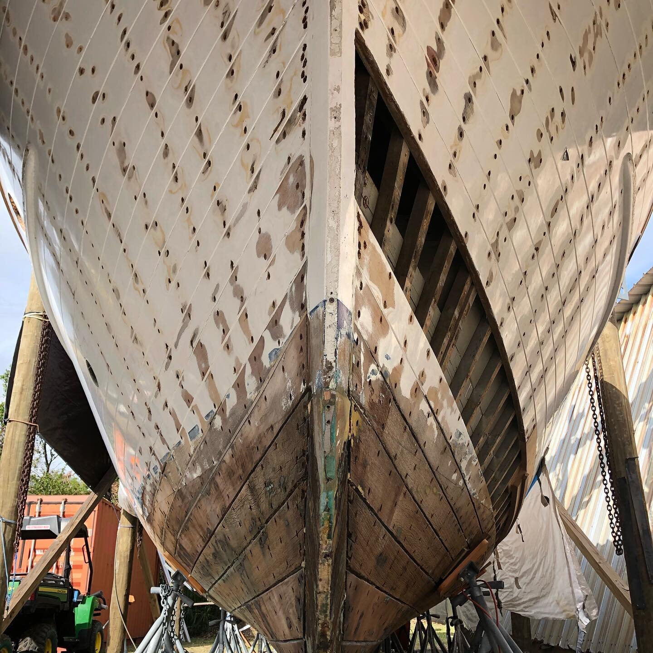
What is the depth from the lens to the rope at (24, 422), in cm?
429.7
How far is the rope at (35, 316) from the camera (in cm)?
452.7
